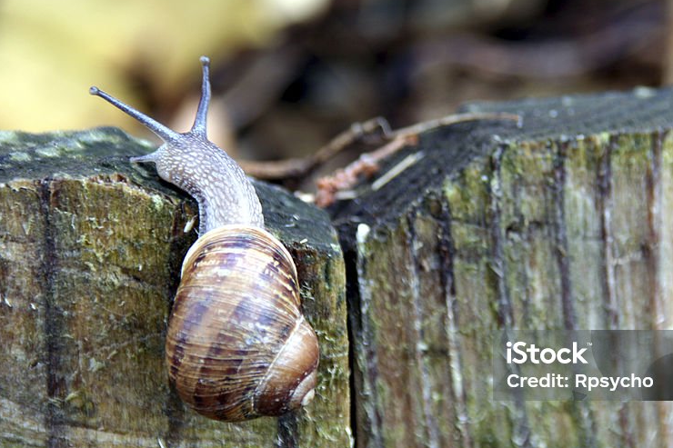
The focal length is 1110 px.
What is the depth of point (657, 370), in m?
0.175
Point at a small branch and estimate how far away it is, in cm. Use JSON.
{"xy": [377, 155], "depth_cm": 20.1}
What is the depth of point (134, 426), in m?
0.160
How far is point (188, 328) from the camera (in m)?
0.152
